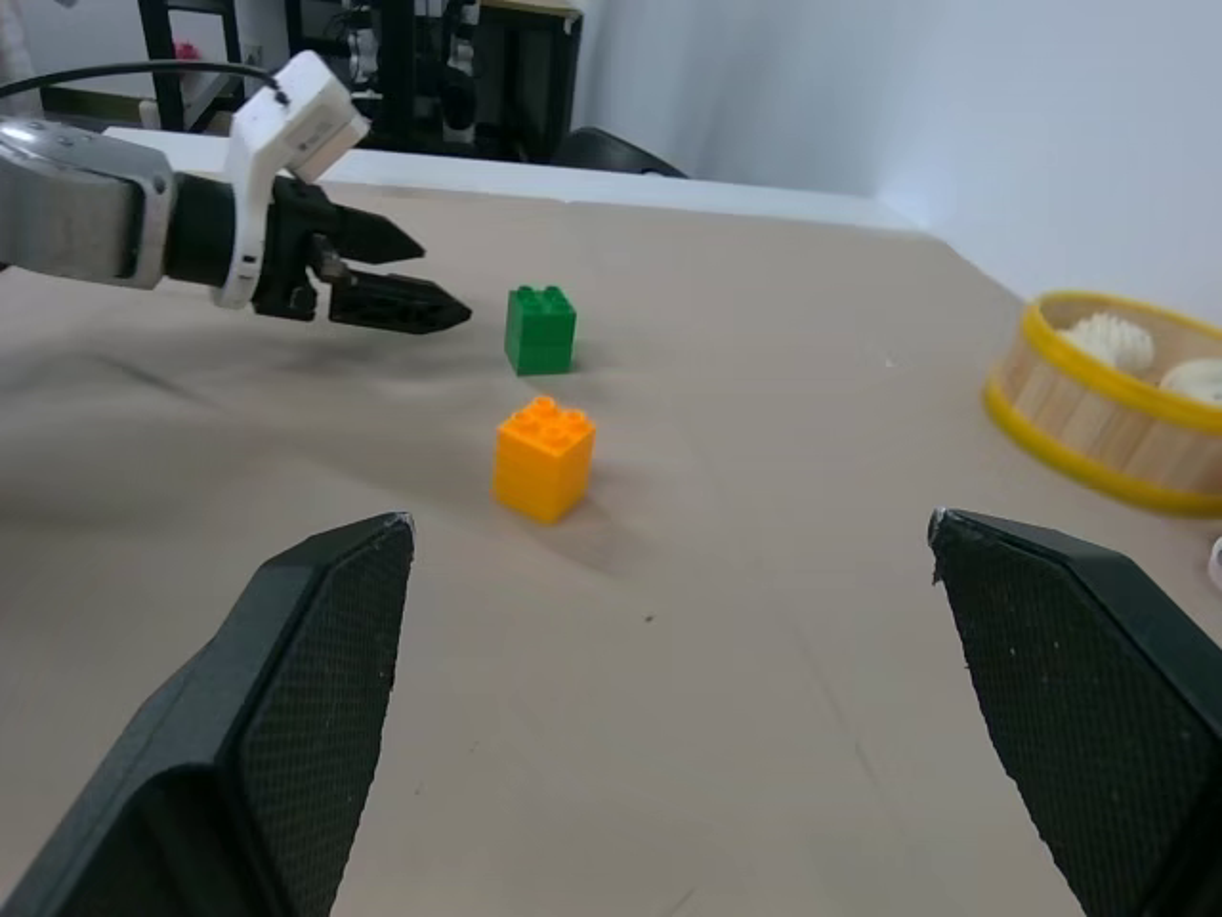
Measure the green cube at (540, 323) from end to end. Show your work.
Physical span ≈ 4.7 cm
Opposite edges: (540, 291), (540, 373)
Span in the image = 373 − 291 = 82 px
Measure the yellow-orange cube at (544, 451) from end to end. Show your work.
Physical span ≈ 5.2 cm
Opposite edges: (536, 517), (551, 400)
Span in the image = √((551 − 536)² + (517 − 400)²) = 118 px
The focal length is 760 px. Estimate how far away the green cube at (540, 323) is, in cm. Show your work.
Depth = focal length × physical span / span in the image = 760 × 4.7 / 82 = 43.6 cm
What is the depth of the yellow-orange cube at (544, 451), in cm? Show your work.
Depth = focal length × physical span / span in the image = 760 × 5.2 / 118 = 33.5 cm
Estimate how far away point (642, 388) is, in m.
0.445
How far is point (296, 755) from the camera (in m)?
0.065
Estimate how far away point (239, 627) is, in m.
0.067
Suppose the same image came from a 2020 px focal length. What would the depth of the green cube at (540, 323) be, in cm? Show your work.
Depth = focal length × physical span / span in the image = 2020 × 4.7 / 82 = 115.8 cm
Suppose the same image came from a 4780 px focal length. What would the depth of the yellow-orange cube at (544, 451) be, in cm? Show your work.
Depth = focal length × physical span / span in the image = 4780 × 5.2 / 118 = 210.6 cm
